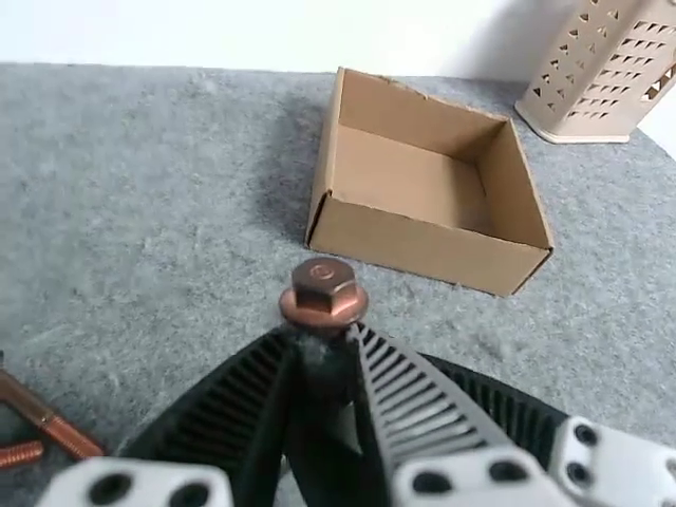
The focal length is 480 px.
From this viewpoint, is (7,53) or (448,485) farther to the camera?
(7,53)

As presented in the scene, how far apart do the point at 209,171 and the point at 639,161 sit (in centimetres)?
37.3

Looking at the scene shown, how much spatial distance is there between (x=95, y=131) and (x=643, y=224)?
391 millimetres

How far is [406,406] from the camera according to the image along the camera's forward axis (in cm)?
9.0

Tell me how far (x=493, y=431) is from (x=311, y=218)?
20.0cm

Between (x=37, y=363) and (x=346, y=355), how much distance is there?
0.154 m

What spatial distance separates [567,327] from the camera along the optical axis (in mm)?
287

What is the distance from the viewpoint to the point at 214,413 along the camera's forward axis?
9.3 cm

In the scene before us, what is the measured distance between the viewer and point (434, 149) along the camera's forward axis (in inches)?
14.97

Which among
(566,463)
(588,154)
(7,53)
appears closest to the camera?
(566,463)

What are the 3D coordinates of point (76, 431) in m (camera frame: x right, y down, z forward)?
(-0.101, 0.069, 0.185)

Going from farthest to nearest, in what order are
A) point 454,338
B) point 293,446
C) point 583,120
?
point 583,120 > point 454,338 > point 293,446

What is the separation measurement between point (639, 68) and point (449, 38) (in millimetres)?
176

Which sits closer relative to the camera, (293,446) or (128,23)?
(293,446)

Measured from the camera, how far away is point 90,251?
23.2 cm

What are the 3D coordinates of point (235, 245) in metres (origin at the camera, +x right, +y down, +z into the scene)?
(-0.056, -0.004, 0.256)

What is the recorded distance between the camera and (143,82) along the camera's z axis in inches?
12.09

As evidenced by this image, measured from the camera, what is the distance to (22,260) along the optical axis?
221 mm

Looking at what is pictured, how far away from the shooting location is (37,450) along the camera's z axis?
17.8 centimetres

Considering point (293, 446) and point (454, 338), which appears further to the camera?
point (454, 338)

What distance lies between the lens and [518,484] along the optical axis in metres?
0.070

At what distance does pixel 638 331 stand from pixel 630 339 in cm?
1.2

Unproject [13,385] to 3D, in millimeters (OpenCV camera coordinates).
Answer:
(-130, 53, 190)
